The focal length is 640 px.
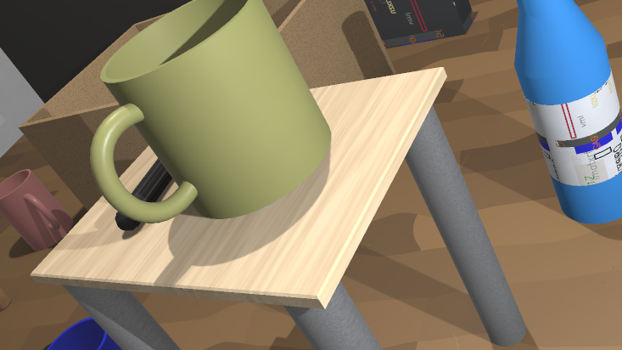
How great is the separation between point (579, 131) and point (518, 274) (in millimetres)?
119

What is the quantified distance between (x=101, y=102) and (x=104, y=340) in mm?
484

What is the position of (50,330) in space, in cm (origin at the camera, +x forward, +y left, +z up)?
(73.8, 29.8, -17.7)

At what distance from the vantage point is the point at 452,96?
0.739 metres

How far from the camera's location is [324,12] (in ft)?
2.361

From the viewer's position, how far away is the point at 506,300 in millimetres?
428

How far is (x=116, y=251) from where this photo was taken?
0.353 metres

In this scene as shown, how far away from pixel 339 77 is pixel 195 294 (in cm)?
47.4

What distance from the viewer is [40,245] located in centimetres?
91.0

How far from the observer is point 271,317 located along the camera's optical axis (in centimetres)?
58.4

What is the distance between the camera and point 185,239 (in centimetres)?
32.9

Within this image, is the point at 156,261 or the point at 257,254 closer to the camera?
the point at 257,254

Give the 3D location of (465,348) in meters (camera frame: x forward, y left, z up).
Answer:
(0.464, -0.111, -0.125)

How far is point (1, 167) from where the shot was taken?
131.0 centimetres

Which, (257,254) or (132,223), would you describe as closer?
(257,254)

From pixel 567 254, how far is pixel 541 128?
9.9cm
